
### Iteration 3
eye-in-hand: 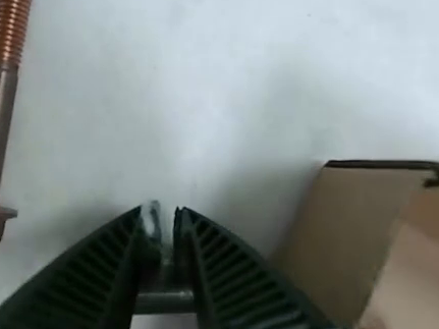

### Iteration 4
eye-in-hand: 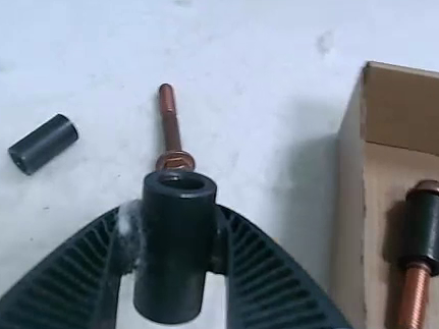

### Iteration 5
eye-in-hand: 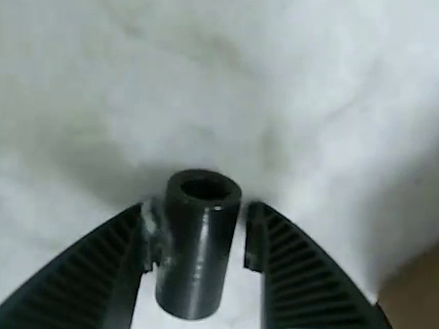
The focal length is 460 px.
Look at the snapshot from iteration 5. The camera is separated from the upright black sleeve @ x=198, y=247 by 0.117 meters.
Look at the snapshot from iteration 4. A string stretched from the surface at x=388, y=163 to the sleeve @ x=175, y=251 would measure 0.174 meters.
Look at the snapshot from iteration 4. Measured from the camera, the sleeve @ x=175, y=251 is 0.117 meters away.
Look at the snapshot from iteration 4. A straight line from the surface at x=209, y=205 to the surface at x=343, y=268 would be 0.090 meters long.
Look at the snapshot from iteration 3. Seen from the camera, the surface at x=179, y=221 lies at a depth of 0.124 meters.
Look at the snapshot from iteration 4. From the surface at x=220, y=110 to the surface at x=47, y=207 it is 0.114 meters.
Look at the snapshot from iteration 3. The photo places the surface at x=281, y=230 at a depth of 0.148 meters.
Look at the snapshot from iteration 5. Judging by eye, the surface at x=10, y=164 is 0.122 meters from the camera.
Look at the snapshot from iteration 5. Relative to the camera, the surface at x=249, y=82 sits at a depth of 0.116 meters.
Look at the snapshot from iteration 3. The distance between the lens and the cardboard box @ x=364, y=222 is 0.111 meters.
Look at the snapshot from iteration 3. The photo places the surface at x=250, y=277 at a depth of 0.100 meters.
